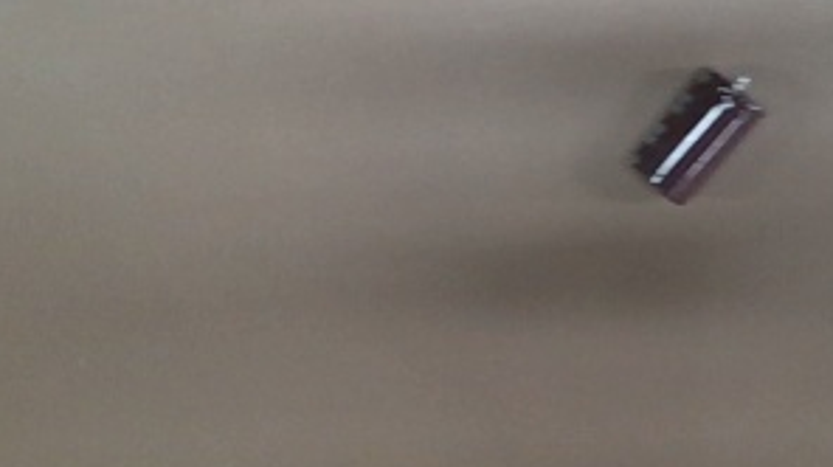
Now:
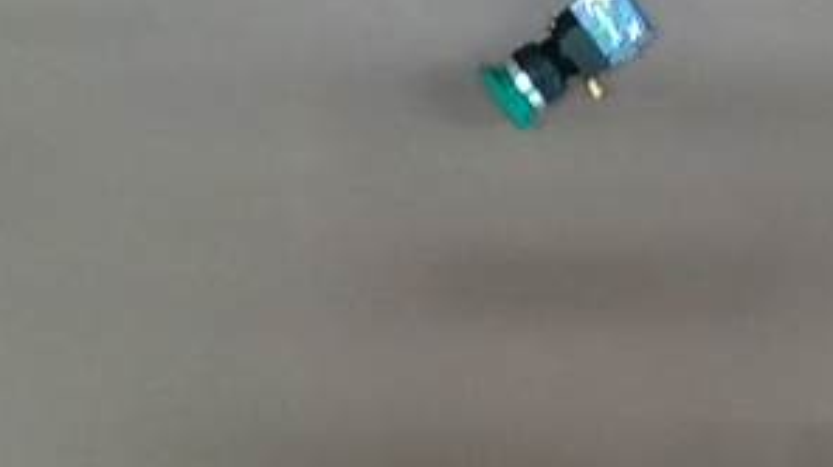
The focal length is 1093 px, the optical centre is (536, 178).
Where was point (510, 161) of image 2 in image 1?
out of view
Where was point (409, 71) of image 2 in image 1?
out of view
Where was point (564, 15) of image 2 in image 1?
out of view
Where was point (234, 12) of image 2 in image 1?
[650, 252]
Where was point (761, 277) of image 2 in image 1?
out of view
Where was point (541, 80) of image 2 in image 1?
out of view
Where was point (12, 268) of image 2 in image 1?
out of view
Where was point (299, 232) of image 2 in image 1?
out of view
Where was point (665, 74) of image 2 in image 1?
out of view
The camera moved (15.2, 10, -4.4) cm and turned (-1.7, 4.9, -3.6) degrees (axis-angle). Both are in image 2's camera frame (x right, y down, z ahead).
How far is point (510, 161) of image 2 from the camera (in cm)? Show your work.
Same point in image 1: out of view, so can't triangulate
Depth by eye ≈ 53.8 cm
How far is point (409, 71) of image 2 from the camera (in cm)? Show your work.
Same point in image 1: out of view, so can't triangulate
Depth by eye ≈ 53.0 cm
